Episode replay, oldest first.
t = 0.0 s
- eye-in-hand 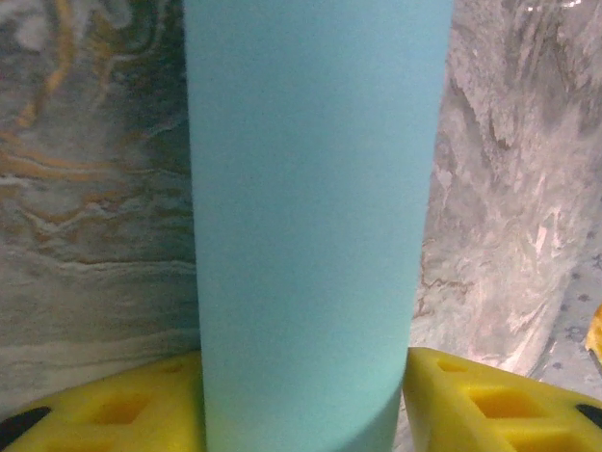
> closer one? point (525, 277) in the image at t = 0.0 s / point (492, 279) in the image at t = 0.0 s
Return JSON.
{"answer": "point (492, 279) in the image at t = 0.0 s"}
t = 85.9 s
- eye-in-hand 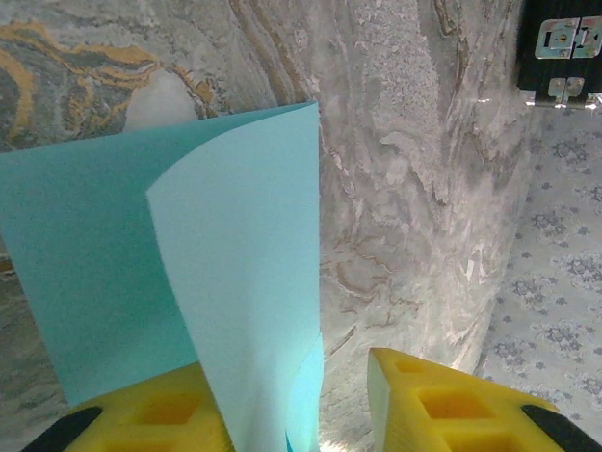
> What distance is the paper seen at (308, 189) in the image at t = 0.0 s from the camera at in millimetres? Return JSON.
{"answer_mm": 55}
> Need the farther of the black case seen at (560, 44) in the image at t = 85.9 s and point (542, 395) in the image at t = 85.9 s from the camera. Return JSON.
{"answer": "point (542, 395) in the image at t = 85.9 s"}
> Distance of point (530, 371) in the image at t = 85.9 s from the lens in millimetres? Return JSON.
{"answer_mm": 610}
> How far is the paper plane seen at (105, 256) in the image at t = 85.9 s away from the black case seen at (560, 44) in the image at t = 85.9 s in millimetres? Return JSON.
{"answer_mm": 341}
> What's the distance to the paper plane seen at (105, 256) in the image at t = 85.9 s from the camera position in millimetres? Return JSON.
{"answer_mm": 84}
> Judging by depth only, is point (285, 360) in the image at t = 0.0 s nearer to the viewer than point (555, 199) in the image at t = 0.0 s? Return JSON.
{"answer": true}
